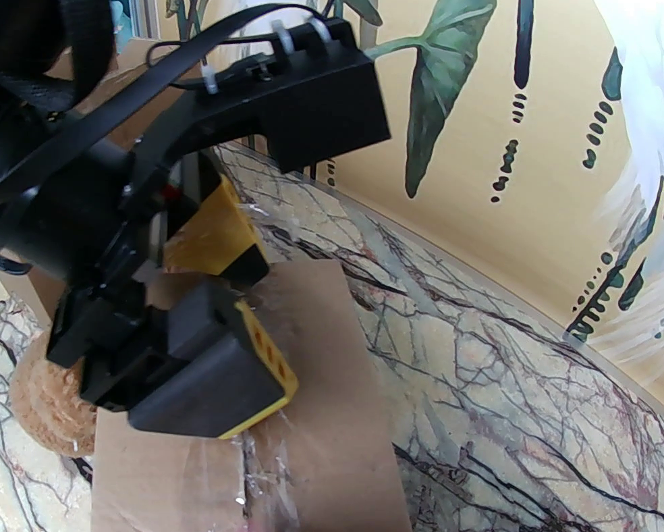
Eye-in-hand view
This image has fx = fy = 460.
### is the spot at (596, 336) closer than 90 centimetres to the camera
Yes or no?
Yes.

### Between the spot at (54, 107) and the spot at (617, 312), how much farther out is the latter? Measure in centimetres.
Around 31.8 centimetres.

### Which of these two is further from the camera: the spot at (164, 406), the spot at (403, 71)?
The spot at (403, 71).

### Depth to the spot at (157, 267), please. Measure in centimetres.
Around 12.9 centimetres.

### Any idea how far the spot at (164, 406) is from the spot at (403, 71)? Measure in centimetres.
Around 44.4 centimetres.

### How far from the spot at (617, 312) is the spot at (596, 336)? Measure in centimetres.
Around 4.6 centimetres.

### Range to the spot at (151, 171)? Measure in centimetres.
Around 13.4 centimetres.

